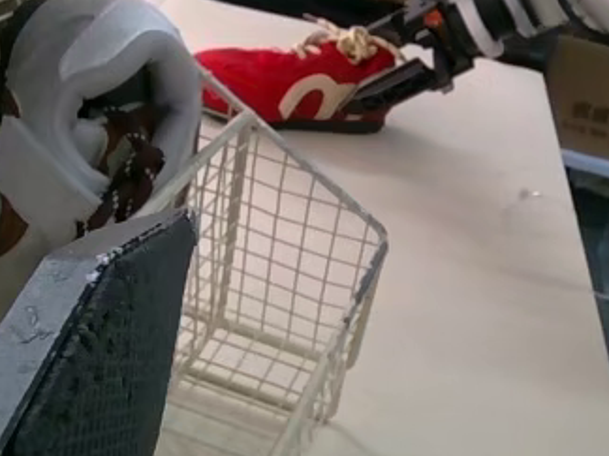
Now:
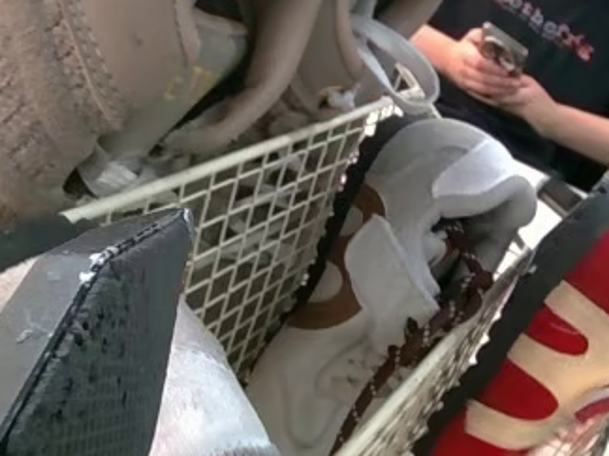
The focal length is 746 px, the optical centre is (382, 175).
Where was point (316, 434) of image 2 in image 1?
hidden
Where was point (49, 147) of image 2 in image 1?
out of view
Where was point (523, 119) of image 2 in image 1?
out of view
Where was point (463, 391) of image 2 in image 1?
hidden
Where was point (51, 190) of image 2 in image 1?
out of view
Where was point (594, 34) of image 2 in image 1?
out of view
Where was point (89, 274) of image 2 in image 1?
on the gripper
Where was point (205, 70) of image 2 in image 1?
out of view
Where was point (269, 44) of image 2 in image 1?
out of view
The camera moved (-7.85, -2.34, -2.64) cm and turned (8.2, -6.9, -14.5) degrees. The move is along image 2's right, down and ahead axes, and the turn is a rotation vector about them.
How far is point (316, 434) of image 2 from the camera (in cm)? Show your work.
Match in image 1: hidden, so can't triangulate
Depth by eye ≈ 28.0 cm
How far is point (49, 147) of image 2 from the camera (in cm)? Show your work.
Match in image 1: out of view, so can't triangulate
Depth by eye ≈ 16.7 cm
